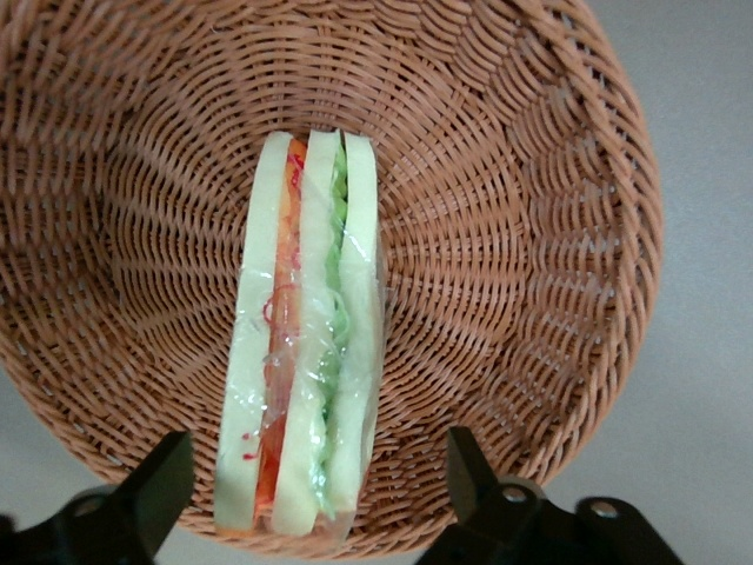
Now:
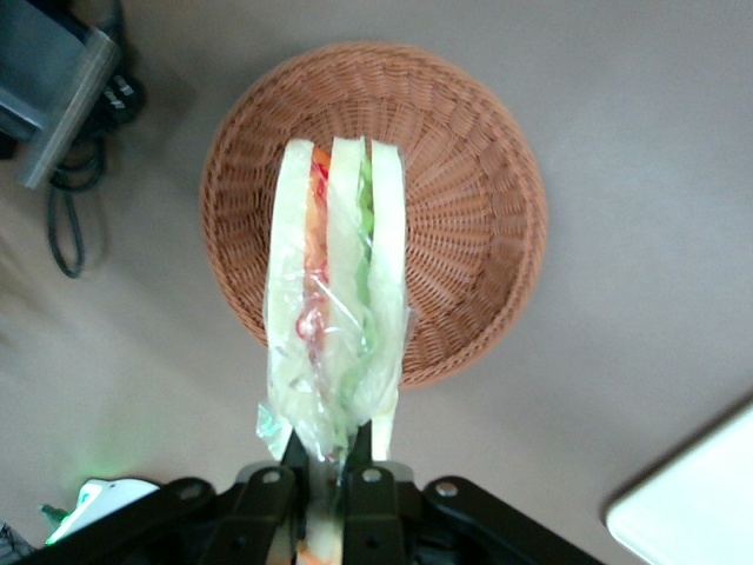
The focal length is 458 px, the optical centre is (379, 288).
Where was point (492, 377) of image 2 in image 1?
hidden
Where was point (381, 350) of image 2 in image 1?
moved
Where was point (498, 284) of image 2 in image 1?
[550, 363]
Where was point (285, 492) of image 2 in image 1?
on the gripper
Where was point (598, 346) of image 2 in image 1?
[703, 453]
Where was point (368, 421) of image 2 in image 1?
moved
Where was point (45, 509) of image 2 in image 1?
out of view
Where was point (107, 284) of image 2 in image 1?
out of view
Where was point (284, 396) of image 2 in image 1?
moved
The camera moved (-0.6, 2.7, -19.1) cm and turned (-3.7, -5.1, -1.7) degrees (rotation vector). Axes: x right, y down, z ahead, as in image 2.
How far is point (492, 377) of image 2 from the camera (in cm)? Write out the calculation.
In image 1: hidden, so can't triangulate
Depth ≈ 46.7 cm
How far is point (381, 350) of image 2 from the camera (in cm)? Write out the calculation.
In image 1: it moved, so can't triangulate
Depth ≈ 14.9 cm
